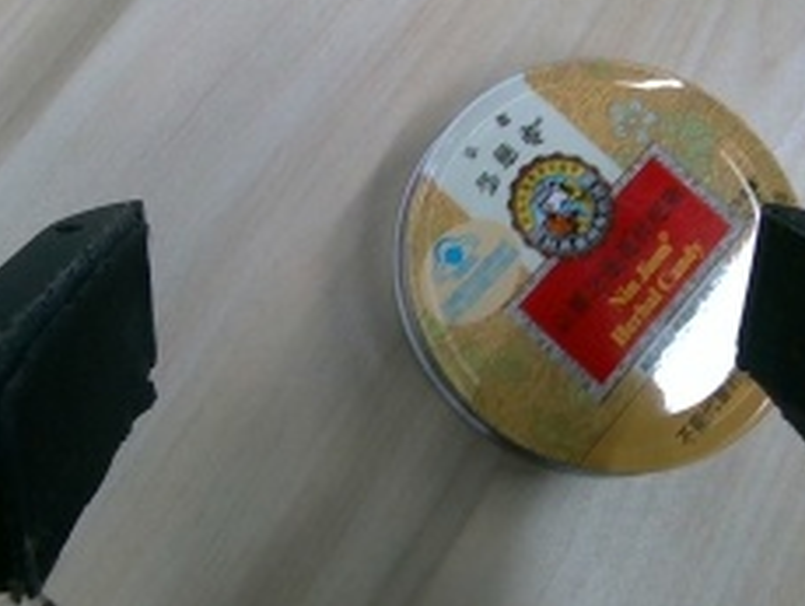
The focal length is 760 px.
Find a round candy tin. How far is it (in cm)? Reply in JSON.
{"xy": [596, 180], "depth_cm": 13.0}
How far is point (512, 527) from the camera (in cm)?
13.8
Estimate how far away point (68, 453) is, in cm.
7.3
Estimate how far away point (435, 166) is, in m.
0.13
